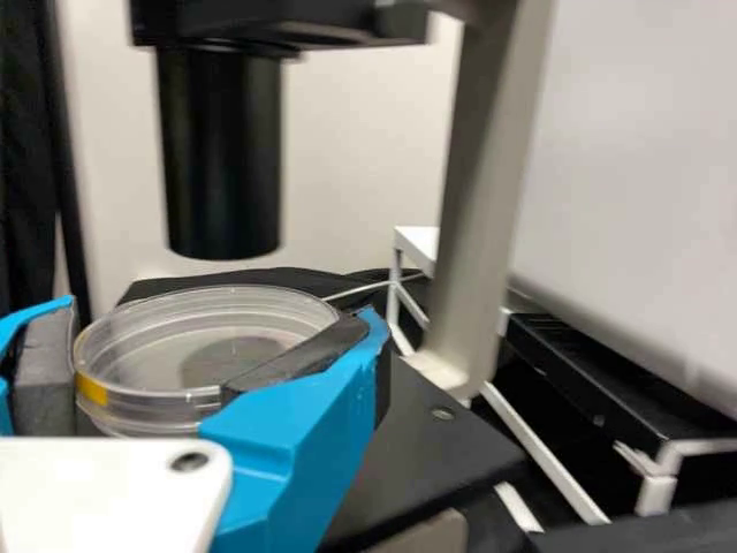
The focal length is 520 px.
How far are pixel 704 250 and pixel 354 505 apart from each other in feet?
0.71

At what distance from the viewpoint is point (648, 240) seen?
0.982 ft

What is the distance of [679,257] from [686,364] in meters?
0.06

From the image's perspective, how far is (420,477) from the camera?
20.9 cm

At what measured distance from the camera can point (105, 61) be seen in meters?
0.80

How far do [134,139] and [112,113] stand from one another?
0.161 feet

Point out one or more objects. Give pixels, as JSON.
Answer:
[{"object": "petri dish", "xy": [198, 347]}]

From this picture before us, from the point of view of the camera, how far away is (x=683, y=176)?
0.28 metres

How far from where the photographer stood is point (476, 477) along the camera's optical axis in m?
0.21

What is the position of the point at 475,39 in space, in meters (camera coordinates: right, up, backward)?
(0.053, 0.111, -0.249)

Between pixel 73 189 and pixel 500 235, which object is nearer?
pixel 500 235

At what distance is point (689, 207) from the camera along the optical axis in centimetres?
27.4

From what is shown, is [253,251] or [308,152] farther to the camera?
[308,152]

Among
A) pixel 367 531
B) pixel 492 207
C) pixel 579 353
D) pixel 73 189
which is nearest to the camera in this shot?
pixel 367 531

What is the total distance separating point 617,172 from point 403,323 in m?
0.47

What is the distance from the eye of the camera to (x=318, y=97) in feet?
2.86

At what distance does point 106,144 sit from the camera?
2.741 feet

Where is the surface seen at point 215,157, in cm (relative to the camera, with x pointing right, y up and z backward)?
(-5.0, 3.9, -17.7)
